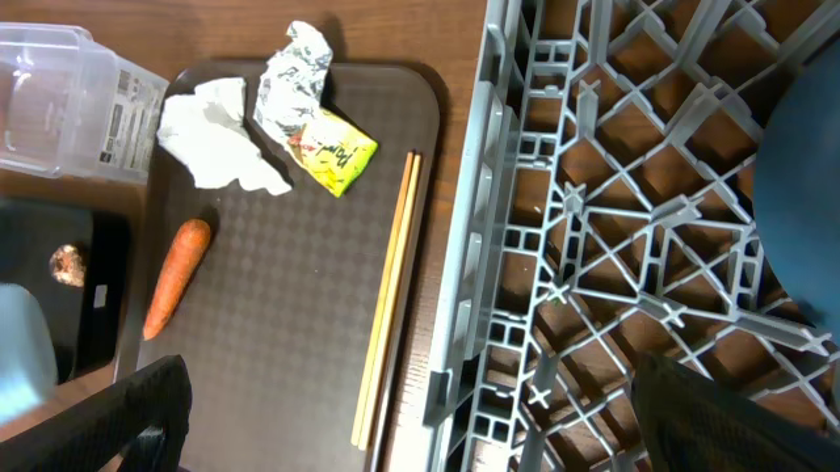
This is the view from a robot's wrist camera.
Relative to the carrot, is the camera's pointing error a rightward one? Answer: yes
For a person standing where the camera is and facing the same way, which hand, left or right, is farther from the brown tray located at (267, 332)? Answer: right
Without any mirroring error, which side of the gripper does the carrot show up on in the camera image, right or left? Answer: left
